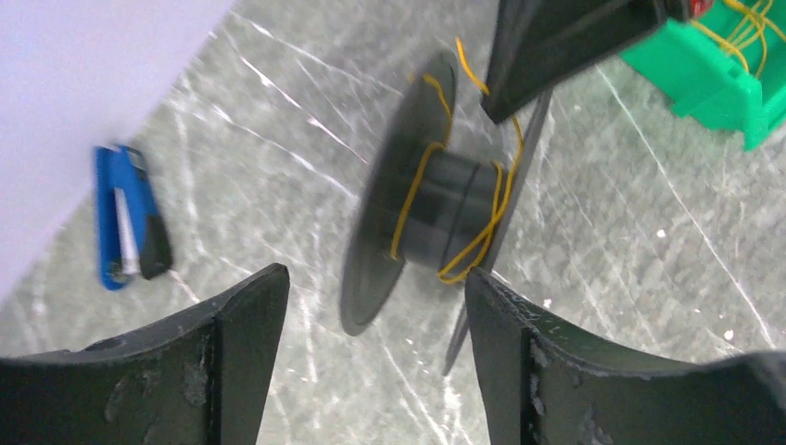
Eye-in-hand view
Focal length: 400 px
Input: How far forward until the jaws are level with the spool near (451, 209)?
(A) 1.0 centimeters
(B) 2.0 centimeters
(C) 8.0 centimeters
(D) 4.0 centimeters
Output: (C) 8.0 centimeters
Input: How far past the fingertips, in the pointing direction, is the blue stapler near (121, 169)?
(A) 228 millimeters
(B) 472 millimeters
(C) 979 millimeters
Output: (A) 228 millimeters
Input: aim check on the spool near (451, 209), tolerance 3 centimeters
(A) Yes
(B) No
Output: (B) No
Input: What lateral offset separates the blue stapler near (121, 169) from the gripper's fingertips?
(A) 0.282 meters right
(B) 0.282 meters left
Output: (B) 0.282 meters left
